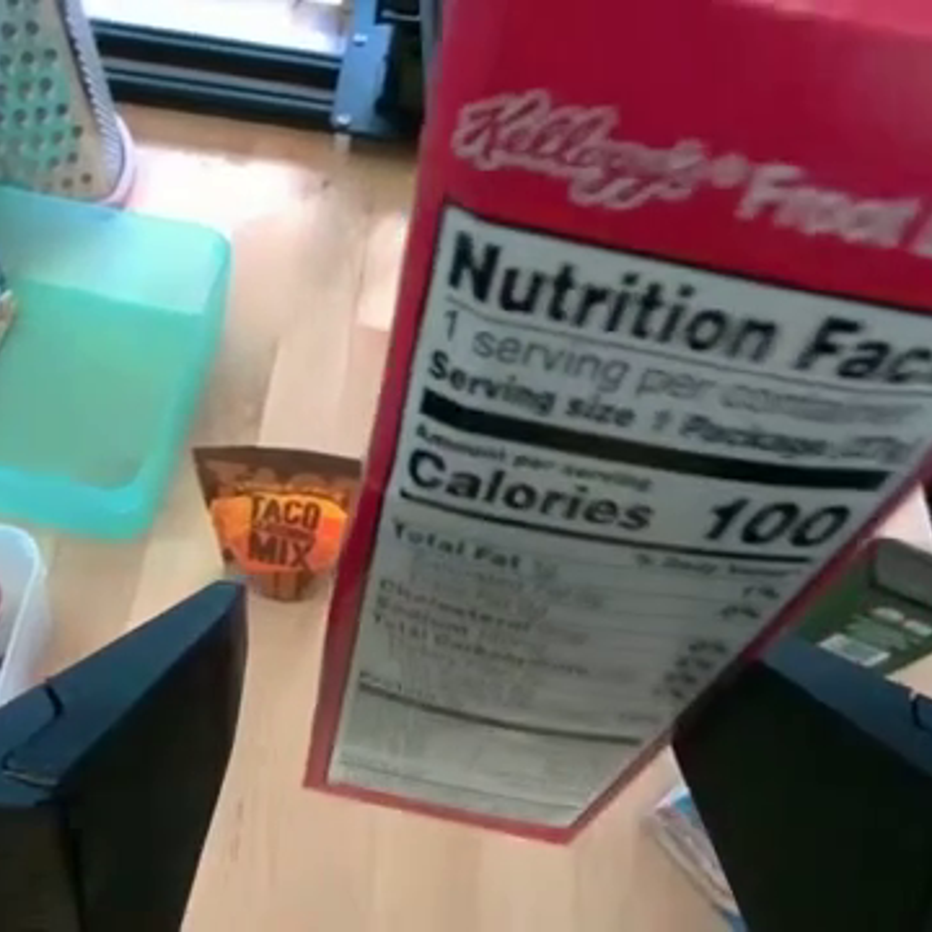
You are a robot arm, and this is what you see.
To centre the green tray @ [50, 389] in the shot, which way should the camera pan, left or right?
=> Left
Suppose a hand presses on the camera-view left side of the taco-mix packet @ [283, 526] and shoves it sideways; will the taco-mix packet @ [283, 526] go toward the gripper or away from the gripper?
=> Toward the gripper
